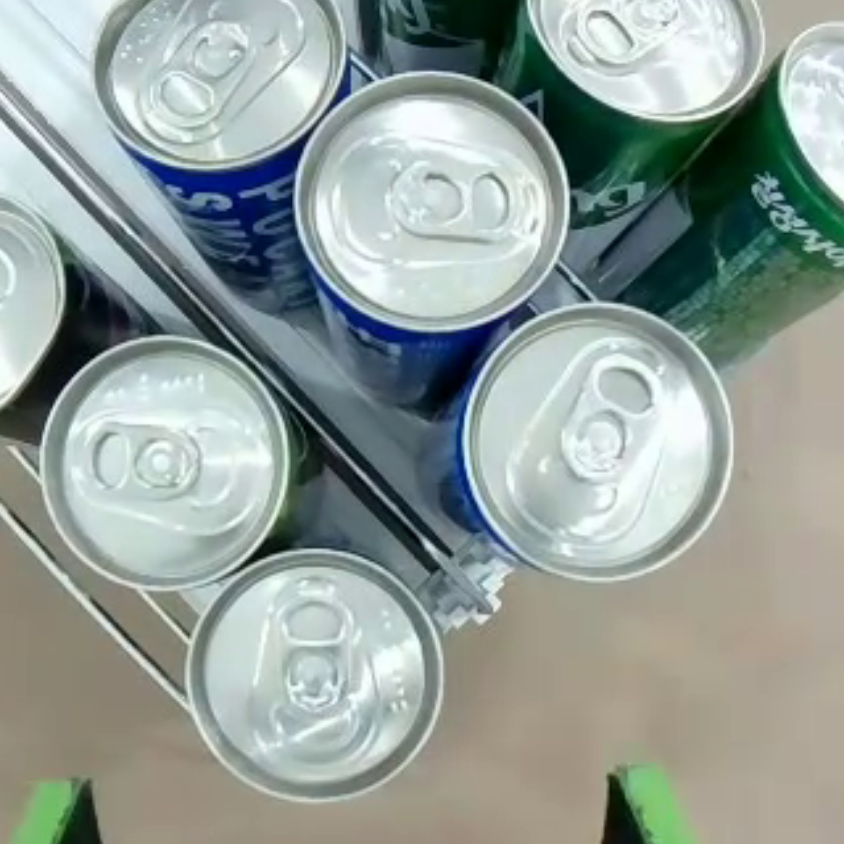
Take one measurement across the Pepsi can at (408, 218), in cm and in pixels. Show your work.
True span ≈ 5.0 cm
Opposite edges: (313, 139), (516, 308)
Span in the image = sqrt((516 - 313)^2 + (308 - 139)^2) = 264 px
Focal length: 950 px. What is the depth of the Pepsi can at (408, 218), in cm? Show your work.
Depth = focal length * true span / span in the image = 950 * 5.0 / 264 = 18.0 cm
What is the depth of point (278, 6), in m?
0.174
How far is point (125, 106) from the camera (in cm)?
17.8
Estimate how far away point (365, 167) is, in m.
0.173
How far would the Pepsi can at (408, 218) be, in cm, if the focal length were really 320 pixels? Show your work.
Depth = focal length * true span / span in the image = 320 * 5.0 / 264 = 6.1 cm
